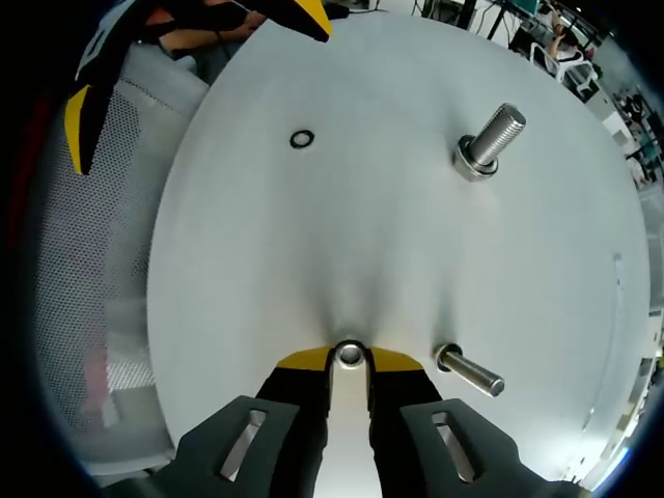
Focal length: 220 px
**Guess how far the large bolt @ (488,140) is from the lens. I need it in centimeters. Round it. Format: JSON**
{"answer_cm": 10}

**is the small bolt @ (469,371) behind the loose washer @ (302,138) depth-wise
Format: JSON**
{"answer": false}

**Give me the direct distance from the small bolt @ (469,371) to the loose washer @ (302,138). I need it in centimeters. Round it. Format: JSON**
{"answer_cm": 18}

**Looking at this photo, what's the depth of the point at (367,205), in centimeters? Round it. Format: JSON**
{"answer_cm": 14}

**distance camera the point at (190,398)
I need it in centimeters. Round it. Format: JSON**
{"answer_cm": 12}

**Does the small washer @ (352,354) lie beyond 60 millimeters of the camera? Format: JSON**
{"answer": true}

